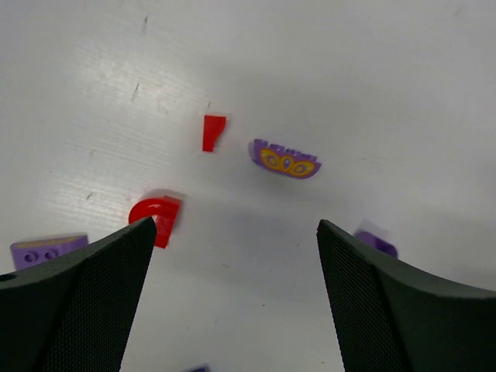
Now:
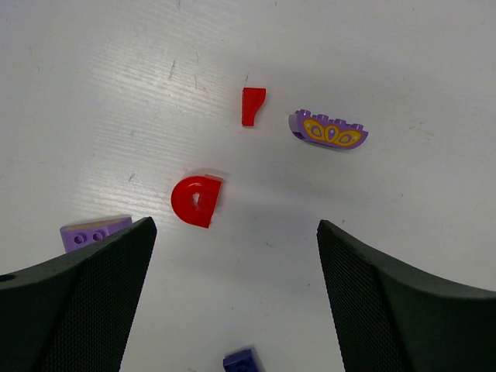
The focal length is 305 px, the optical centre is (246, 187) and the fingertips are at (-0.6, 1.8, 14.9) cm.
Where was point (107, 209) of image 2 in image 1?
[62, 227]
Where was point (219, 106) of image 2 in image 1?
[180, 131]
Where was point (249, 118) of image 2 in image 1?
[209, 143]
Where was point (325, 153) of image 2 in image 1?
[282, 179]
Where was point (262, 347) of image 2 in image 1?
[215, 366]
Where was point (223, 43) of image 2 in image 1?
[186, 70]
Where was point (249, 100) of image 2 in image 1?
[209, 127]
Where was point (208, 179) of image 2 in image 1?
[167, 201]
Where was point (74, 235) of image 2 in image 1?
[25, 254]
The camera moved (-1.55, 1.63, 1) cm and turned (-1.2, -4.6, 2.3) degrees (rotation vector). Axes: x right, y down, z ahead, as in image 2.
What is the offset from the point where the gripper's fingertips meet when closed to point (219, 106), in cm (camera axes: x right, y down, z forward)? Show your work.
Match in image 1: (180, 131)
Lens distortion: small
Corrected for the turn = (180, 131) rotated by (1.2, 4.6, -2.3) degrees = (203, 127)
Disparity in y = 127 − 106 = 21 px
Pixels from centre = 127 − 187 = -60 px
Depth = (focal length × move down − pixels from centre × move ahead) / disparity = (305 × 1.63 − (-60) × 1) / 21 = (497.15 − (-60)) / 21 = 557.15 / 21 = 26.5 cm
Right of the camera = (x − centre x) × depth / focal length = (219 − 246) × 26.5 / 305 = -2.3 cm
Down from the camera = (y − centre y) × depth / focal length = (106 − 187) × 26.5 / 305 = -7.0 cm
From the fingertips = (right, down, depth) − fingertips = (-2.3, -7.0, 26.5) − (-0.6, 1.8, 14.9) = (-1.7, -8.8, 11.6) cm
If I closed now, would that point be between the fingertips? no
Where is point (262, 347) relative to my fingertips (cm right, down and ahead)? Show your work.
Match in image 1: (215, 366)
Lens distortion: small
Corrected for the turn = (215, 366) rotated by (1.2, 4.6, -2.3) degrees = (247, 357)
Disparity in x = 247 − 262 = -15 px
Pixels from centre = 247 − 246 = 1 px
Depth = (focal length × move right − pixels from centre × move ahead) / disparity = (305 × (-1.55) − 1 × 1) / (-15) = (-472.75 − 1) / (-15) = -473.75 / (-15) = 31.6 cm
Right of the camera = (x − centre x) × depth / focal length = (262 − 246) × 31.6 / 305 = 1.7 cm
Down from the camera = (y − centre y) × depth / focal length = (347 − 187) × 31.6 / 305 = 16.6 cm
From the fingertips = (right, down, depth) − fingertips = (1.7, 16.6, 31.6) − (-0.6, 1.8, 14.9) = (2.3, 14.8, 16.7) cm
If I closed now, would that point be between the fingertips? no
